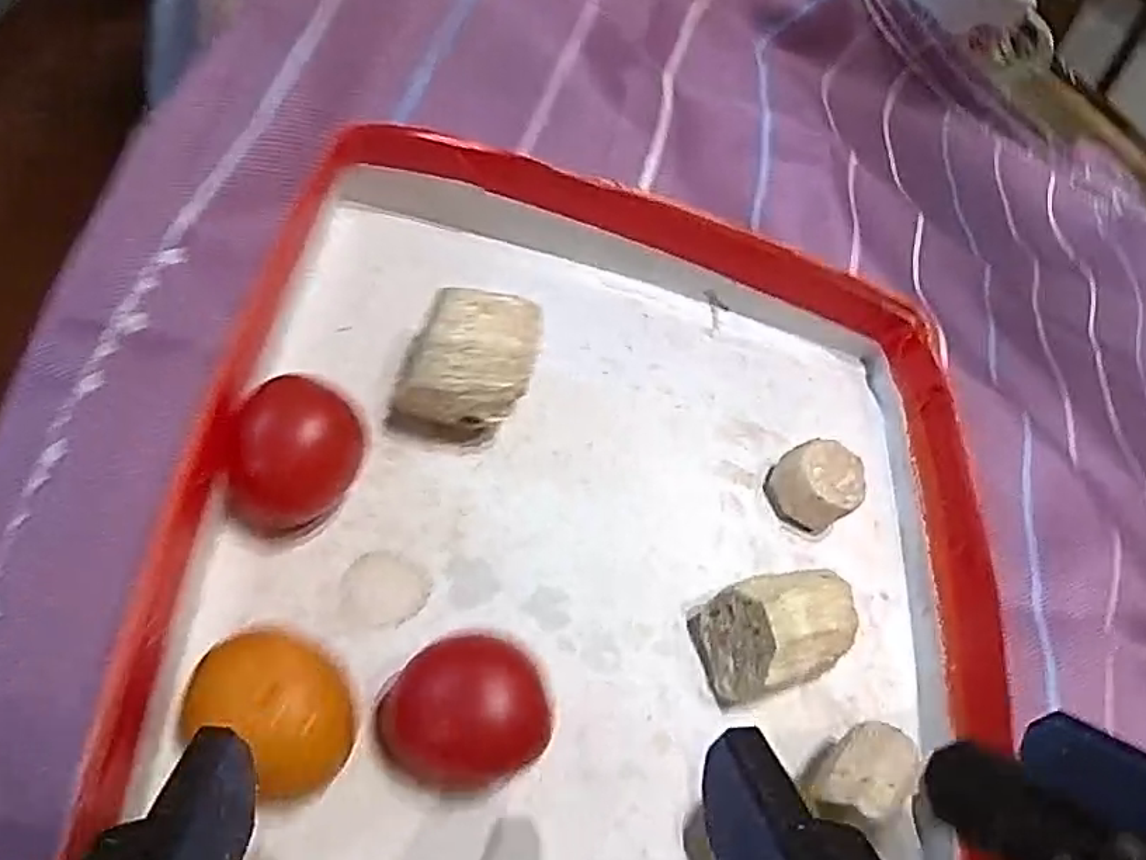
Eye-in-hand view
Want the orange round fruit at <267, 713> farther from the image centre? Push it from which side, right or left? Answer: right
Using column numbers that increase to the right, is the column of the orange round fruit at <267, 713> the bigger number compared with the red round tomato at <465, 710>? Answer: no
